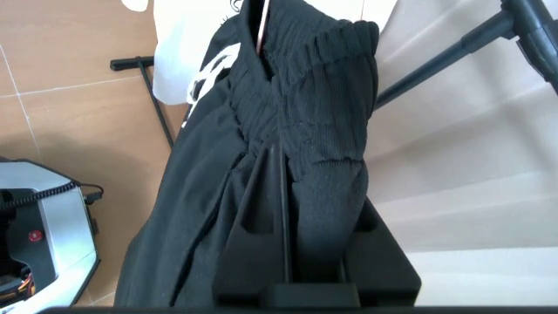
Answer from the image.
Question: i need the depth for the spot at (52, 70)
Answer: The depth is 117.5 cm.

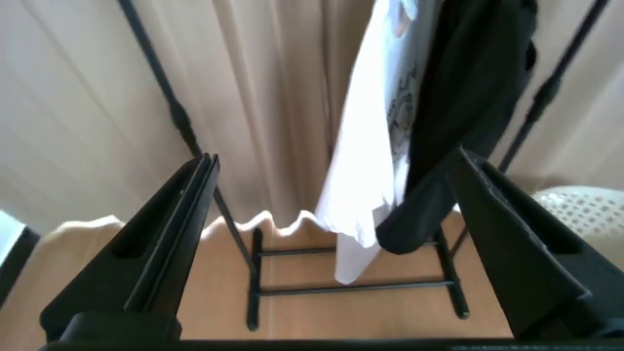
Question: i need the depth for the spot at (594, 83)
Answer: The depth is 86.8 cm.

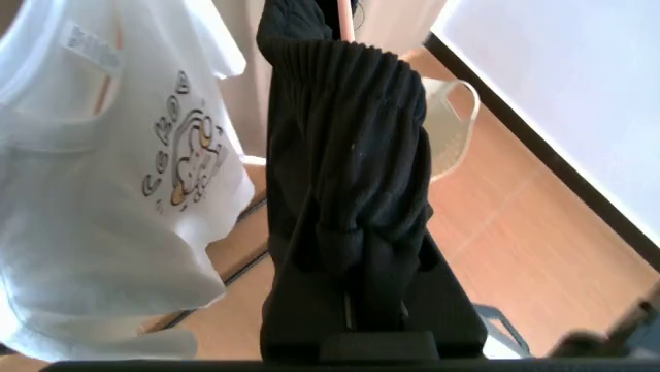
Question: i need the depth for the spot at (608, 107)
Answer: The depth is 121.5 cm.

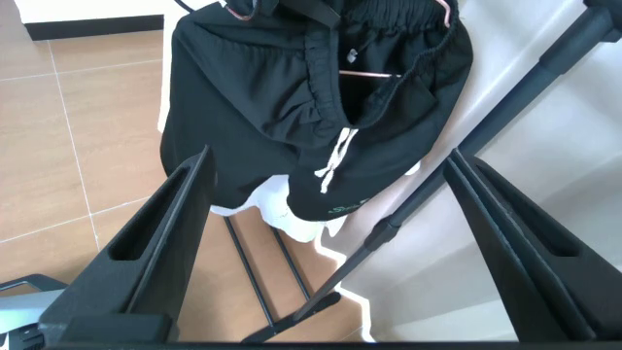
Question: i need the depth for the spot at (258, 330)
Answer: The depth is 113.8 cm.

